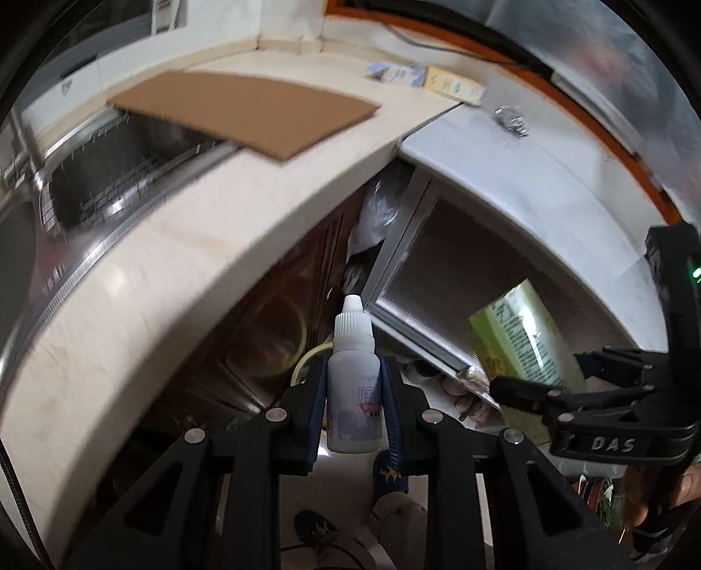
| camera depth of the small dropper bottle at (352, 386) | 4.1 inches |
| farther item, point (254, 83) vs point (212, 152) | Point (254, 83) |
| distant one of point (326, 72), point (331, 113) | Point (326, 72) |
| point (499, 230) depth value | 9.7 inches |
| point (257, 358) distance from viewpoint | 14.3 inches |
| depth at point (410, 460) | 2.4 inches |
